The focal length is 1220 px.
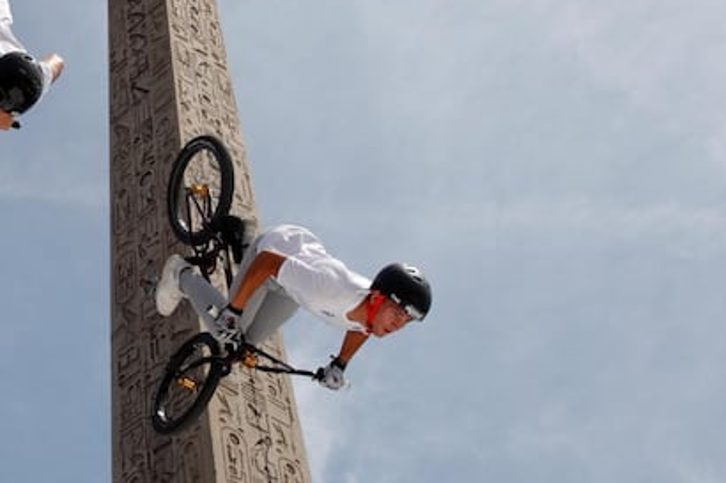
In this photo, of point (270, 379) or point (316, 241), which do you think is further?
point (270, 379)

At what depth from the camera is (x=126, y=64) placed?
8900 millimetres

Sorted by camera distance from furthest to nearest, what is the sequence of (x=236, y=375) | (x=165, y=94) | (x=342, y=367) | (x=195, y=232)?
(x=165, y=94), (x=236, y=375), (x=195, y=232), (x=342, y=367)

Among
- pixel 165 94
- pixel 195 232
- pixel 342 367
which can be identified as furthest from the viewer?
pixel 165 94

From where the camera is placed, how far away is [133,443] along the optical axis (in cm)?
707

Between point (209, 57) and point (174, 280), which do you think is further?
point (209, 57)

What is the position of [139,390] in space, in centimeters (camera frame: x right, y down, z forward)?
(-134, 90, 721)

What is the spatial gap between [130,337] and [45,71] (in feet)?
9.88

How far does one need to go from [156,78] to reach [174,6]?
81 cm

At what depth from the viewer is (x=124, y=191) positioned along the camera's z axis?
820 centimetres

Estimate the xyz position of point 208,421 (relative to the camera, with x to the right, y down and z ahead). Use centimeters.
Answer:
(-85, 100, 664)

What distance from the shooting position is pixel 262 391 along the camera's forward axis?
7239 millimetres

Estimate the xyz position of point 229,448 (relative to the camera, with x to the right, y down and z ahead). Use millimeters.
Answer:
(-737, 1145, 6671)

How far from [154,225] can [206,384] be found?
113 inches

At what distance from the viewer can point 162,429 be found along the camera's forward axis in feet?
17.5

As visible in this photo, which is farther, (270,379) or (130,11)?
(130,11)

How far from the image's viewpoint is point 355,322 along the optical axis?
4.85 metres

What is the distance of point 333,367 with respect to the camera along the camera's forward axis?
16.1 ft

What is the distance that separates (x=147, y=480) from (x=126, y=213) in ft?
6.72

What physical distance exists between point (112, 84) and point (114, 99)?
0.15 metres

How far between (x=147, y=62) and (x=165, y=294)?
352 centimetres

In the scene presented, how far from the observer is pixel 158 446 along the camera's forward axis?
6.87 metres

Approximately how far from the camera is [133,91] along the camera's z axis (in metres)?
8.70
